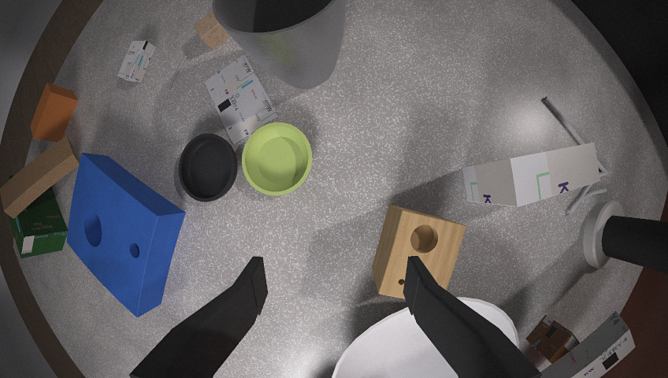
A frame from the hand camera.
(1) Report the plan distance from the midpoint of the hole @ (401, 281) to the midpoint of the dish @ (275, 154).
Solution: 13.6 cm
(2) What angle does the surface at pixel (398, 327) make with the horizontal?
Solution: 29 degrees
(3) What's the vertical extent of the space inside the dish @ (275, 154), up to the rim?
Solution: 1.3 cm
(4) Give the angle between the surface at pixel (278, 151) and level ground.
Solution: 0 degrees
